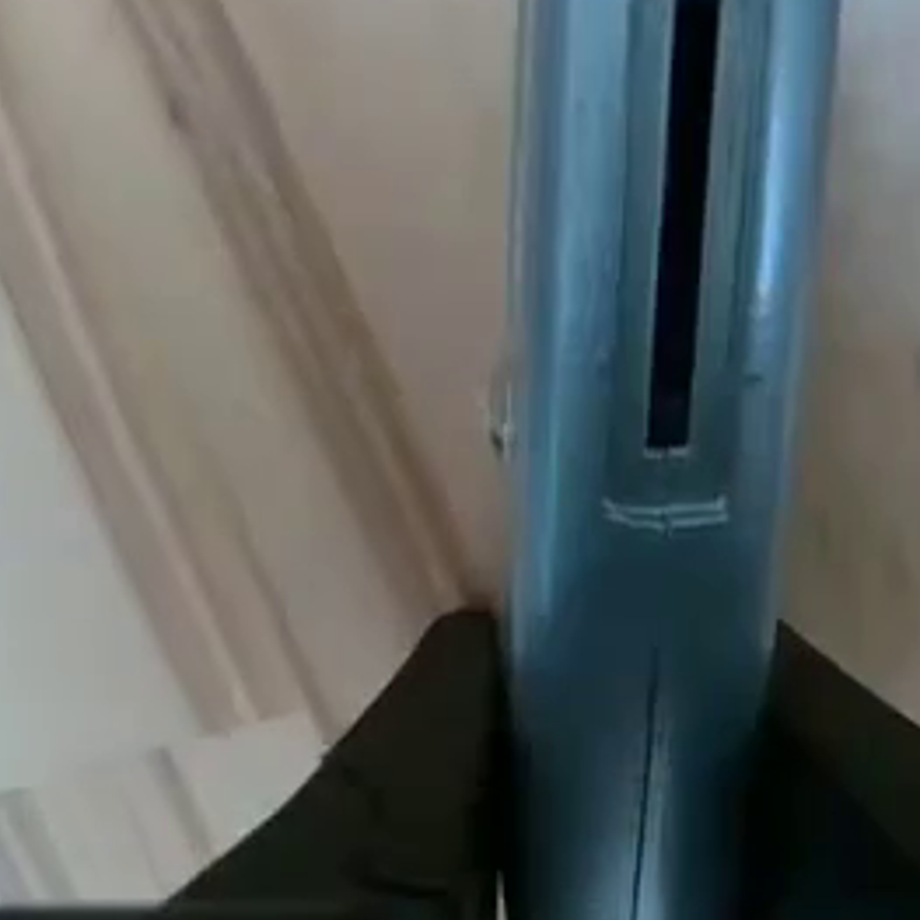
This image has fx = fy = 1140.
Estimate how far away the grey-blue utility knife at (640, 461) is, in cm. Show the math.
Physical size ≈ 1.9 cm
Endpoints: (509, 454), (788, 471)
Size in the image = √((788 − 509)² + (471 − 454)²) = 280 px
Depth = focal length × physical size / size in the image = 1140 × 1.9 / 280 = 7.7 cm
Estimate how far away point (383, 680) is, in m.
0.107
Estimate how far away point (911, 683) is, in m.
0.101
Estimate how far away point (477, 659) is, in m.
0.093
